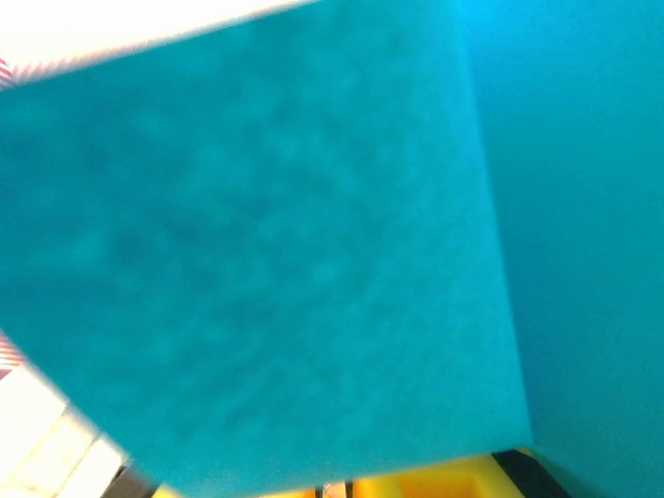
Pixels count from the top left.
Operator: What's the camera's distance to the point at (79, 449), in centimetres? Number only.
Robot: 10.3
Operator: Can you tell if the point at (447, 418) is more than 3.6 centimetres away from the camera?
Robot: Yep.
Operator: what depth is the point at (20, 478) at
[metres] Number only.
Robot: 0.093
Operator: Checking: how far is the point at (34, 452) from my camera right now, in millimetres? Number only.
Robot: 98
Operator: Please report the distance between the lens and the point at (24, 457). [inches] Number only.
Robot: 3.8
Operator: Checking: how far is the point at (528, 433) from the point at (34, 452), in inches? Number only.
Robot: 4.3
